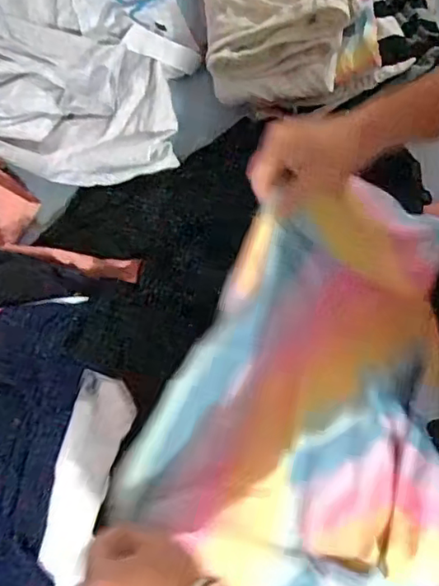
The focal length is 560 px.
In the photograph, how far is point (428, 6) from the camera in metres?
0.733

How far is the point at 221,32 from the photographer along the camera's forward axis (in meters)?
0.708

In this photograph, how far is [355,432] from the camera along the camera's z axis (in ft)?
1.784

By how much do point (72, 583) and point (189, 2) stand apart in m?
0.764

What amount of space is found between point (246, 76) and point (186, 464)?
0.460 meters

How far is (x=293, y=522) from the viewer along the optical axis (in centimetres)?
55.8

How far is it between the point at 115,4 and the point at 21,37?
0.148m

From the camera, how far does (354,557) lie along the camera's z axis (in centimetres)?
56.8

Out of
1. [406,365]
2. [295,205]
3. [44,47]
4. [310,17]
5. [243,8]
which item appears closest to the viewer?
[295,205]

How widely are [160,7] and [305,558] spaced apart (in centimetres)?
75.8

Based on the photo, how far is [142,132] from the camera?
0.746 metres

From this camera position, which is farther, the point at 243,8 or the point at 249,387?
the point at 243,8

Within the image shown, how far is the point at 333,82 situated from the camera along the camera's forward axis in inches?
26.57

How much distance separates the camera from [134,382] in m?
0.635

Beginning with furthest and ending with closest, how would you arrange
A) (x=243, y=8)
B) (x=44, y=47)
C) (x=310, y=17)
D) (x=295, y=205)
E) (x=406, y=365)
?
(x=44, y=47) → (x=243, y=8) → (x=310, y=17) → (x=406, y=365) → (x=295, y=205)

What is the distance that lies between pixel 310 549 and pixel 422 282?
0.911 feet

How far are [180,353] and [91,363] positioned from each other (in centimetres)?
9.0

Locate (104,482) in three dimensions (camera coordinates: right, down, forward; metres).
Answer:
(-0.104, 0.177, 0.618)

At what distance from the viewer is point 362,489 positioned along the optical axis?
0.552 metres

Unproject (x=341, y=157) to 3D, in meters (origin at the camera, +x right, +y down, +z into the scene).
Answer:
(0.101, -0.113, 0.443)

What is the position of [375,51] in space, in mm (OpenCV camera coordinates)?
(192, -300, 642)

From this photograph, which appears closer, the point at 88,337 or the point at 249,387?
the point at 249,387

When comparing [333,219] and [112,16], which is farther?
[112,16]
